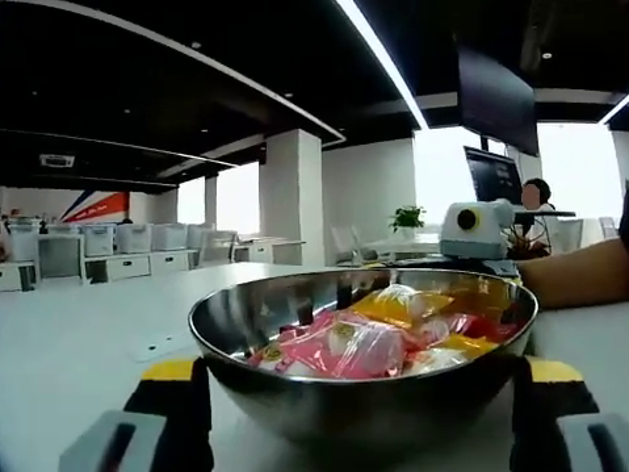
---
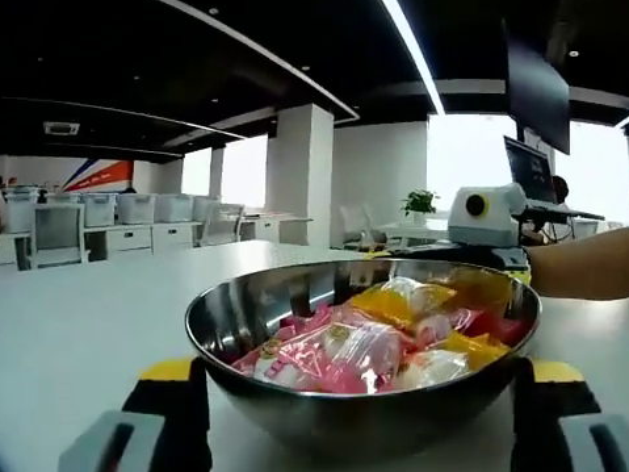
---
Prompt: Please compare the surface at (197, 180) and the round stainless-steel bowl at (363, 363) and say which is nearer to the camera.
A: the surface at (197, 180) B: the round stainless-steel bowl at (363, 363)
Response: B

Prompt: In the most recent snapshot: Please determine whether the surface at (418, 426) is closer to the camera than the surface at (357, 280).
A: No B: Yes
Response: B

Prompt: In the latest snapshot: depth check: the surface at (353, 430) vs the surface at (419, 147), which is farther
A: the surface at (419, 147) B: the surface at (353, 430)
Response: A

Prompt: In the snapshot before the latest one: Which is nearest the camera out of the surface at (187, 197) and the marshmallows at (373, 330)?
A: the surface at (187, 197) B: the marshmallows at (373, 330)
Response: B

